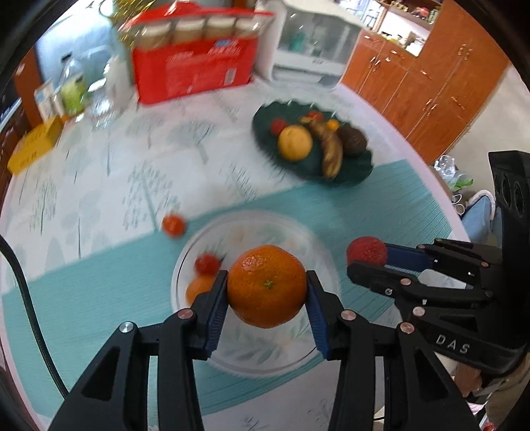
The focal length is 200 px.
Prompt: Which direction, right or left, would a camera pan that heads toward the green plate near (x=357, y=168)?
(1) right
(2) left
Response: 1

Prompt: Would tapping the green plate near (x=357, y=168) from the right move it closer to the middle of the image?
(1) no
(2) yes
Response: 2

